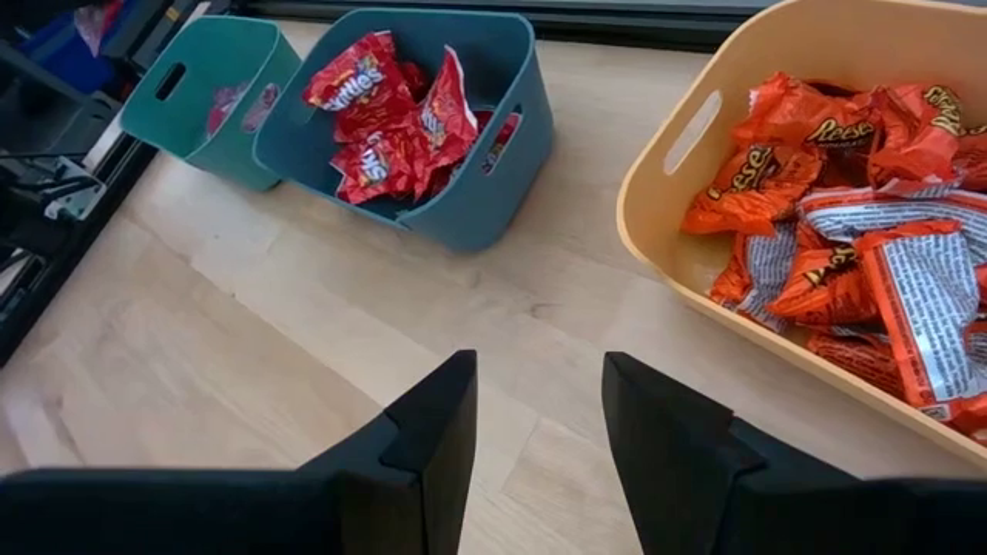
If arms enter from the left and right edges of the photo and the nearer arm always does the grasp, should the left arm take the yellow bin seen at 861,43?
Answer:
no
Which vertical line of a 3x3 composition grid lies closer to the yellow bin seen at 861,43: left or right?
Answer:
right
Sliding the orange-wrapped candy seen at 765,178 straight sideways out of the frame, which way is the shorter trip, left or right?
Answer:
right
